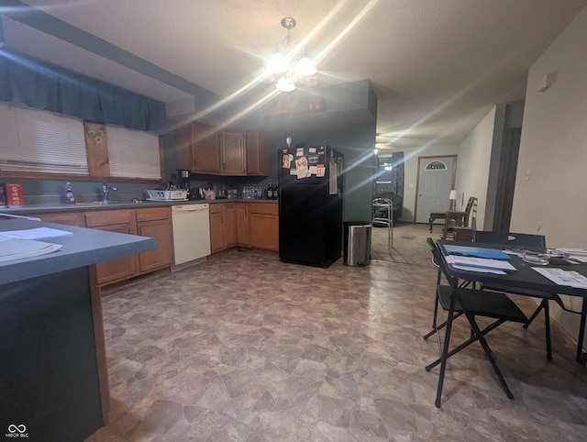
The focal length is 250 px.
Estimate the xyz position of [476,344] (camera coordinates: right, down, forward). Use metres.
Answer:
(1.29, 0.87, 1.75)

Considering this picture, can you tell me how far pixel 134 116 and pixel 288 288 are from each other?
2865mm

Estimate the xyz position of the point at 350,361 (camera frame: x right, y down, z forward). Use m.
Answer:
(0.36, 0.89, 1.58)

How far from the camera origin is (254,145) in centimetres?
424

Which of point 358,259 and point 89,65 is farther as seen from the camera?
point 358,259

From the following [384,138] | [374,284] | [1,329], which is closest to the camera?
[1,329]

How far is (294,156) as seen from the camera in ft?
11.0

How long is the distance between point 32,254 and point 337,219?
3.43 m

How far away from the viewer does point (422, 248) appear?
4551 mm

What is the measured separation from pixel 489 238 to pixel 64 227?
2654 millimetres

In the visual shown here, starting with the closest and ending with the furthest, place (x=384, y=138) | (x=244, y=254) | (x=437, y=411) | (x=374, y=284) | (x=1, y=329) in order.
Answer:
(x=1, y=329) → (x=437, y=411) → (x=374, y=284) → (x=244, y=254) → (x=384, y=138)

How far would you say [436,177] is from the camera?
24.0ft

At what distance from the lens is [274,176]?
4.52 metres

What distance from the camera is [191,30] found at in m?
2.12

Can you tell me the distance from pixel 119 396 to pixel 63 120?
285cm

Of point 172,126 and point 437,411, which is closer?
point 437,411

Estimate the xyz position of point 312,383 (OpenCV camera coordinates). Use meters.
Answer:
(0.11, 0.91, 1.40)

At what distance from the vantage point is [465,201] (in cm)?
566

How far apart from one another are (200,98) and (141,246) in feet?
10.4

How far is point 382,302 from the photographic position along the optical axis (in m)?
2.39

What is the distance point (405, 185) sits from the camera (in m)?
7.71

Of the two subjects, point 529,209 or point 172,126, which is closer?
point 529,209

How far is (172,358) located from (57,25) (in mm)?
2708
